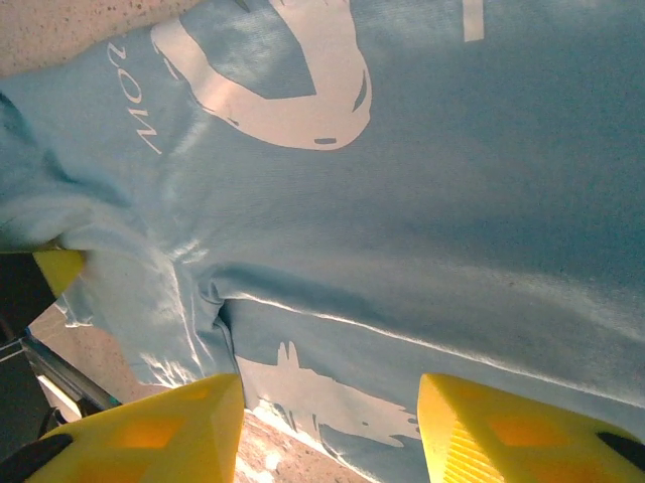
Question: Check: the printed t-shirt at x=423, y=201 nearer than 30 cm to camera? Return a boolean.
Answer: true

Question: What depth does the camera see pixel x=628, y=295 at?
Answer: 10 cm

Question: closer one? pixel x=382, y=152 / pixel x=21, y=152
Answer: pixel x=382, y=152

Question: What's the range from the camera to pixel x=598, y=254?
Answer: 10 cm

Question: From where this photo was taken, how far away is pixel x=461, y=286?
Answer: 13 cm

